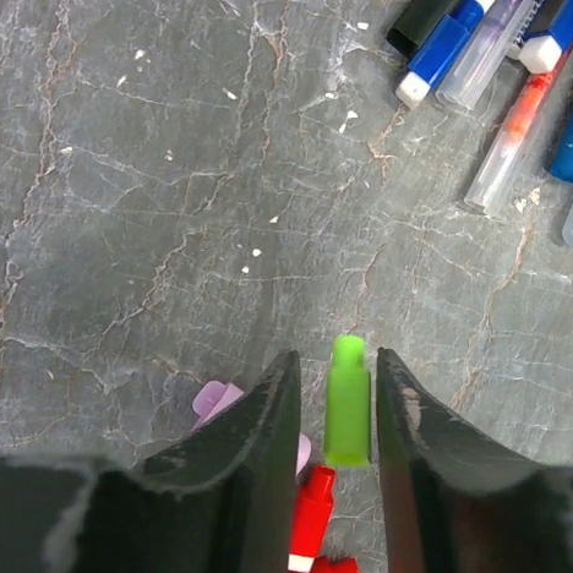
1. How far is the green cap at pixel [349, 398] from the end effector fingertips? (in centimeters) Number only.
1.7
